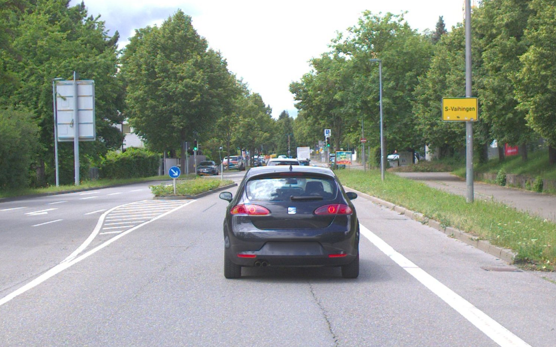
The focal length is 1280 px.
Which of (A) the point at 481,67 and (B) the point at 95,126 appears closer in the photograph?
(A) the point at 481,67

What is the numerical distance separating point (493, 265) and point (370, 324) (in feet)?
23.4

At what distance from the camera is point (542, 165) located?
218 feet

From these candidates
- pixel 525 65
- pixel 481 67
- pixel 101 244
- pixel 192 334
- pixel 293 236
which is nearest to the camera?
pixel 192 334

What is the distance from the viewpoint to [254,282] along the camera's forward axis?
15.9 m

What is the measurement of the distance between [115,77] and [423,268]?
6189cm

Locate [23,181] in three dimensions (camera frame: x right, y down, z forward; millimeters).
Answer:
(-11097, 345, 55900)

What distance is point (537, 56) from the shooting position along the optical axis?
43794 millimetres

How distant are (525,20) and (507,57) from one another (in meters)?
1.75

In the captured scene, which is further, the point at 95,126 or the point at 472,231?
the point at 95,126

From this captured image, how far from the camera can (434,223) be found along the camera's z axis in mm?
28997

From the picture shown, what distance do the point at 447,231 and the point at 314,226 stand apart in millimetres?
11583

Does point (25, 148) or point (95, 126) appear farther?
point (95, 126)

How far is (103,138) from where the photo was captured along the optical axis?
7487 cm

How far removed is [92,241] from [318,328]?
12.1 m

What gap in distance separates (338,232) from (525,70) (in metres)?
39.7

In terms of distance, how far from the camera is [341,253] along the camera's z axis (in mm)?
15244

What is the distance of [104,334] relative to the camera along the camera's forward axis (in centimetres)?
1128

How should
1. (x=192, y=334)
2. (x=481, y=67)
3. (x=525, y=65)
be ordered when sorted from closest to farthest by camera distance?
(x=192, y=334) < (x=525, y=65) < (x=481, y=67)

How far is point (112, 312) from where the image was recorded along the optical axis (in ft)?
42.5

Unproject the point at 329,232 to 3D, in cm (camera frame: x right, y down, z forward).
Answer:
(62, 70, 1532)

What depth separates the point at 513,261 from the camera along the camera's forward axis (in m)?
19.5

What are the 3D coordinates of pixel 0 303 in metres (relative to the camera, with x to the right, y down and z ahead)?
(-2.95, 1.38, 13.62)
